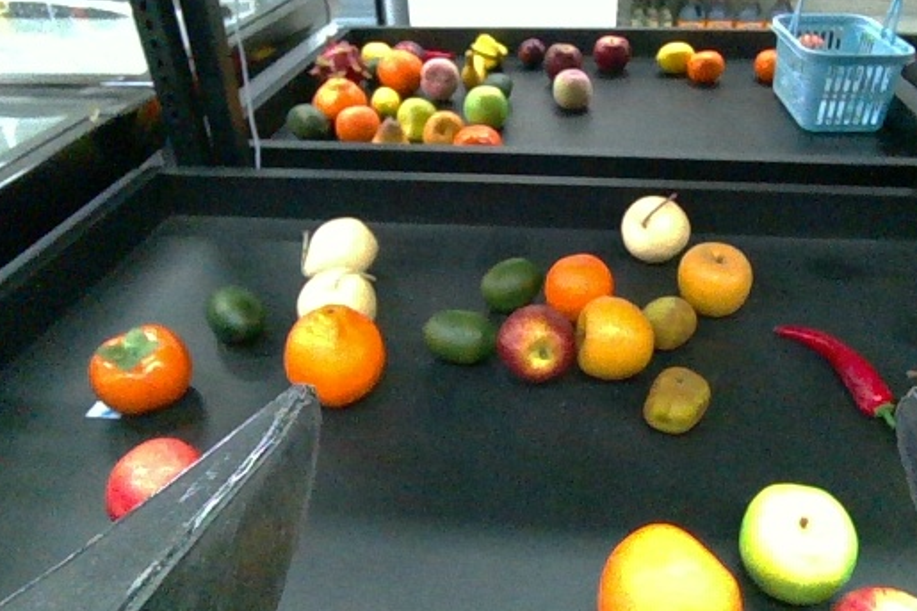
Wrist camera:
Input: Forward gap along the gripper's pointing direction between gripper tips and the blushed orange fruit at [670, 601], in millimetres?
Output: 207
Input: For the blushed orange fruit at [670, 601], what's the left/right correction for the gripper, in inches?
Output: right: 2.8
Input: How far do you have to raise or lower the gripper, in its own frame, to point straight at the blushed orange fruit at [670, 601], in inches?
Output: down: 13.9
